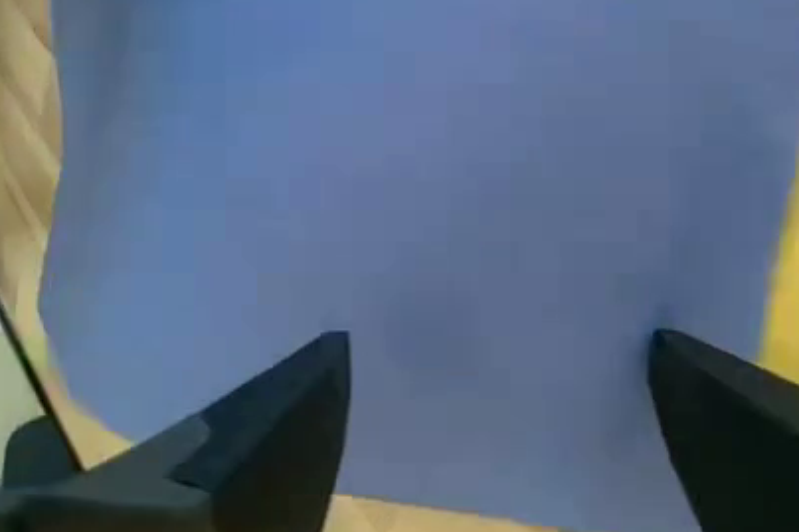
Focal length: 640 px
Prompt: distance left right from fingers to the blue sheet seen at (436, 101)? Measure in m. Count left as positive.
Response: 0.014

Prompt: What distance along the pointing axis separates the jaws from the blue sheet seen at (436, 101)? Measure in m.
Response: 0.055

